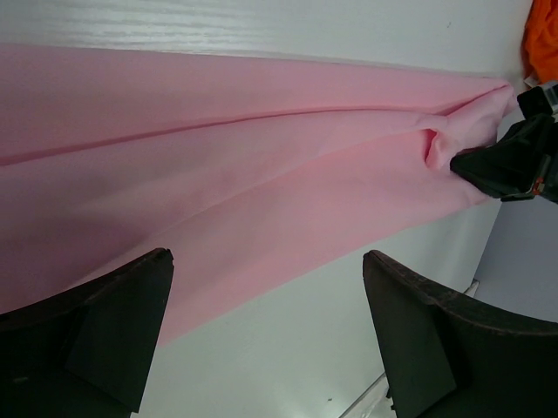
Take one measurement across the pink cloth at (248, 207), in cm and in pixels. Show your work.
Real size ≈ 15.5 cm
Edge pixels: (243, 303), (257, 59)
Size in the image = √((257 - 243)² + (303 - 59)²) = 244 px
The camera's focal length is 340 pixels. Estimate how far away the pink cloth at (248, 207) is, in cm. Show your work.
Depth = focal length × real size / size in the image = 340 × 15.5 / 244 = 21.6 cm
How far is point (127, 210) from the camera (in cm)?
15.5
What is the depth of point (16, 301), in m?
0.136
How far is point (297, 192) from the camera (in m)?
0.234
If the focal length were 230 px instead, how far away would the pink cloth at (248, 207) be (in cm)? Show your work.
Depth = focal length × real size / size in the image = 230 × 15.5 / 244 = 14.6 cm
